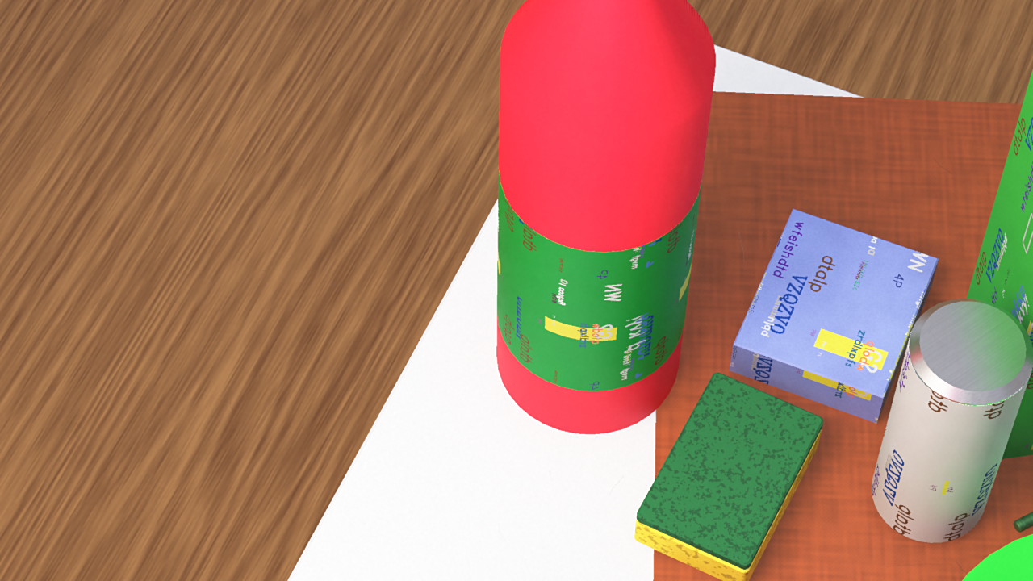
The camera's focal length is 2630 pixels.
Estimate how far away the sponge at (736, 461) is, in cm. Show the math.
Actual size ≈ 9.0 cm
Opposite edges: (684, 563), (770, 396)
Size in pixels = √((770 - 684)² + (563 - 396)²) = 188 px
Distance = focal length × actual size / size in pixels = 2630 × 9.0 / 188 = 125.9 cm
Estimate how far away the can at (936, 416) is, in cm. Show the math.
Actual size ≈ 5.2 cm
Opposite edges: (893, 402), (1007, 440)
Size in pixels = √((1007 - 893)² + (440 - 402)²) = 120 px
Distance = focal length × actual size / size in pixels = 2630 × 5.2 / 120 = 114.0 cm
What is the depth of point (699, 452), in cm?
120.6
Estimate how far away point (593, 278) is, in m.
1.13
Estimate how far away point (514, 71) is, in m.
1.06
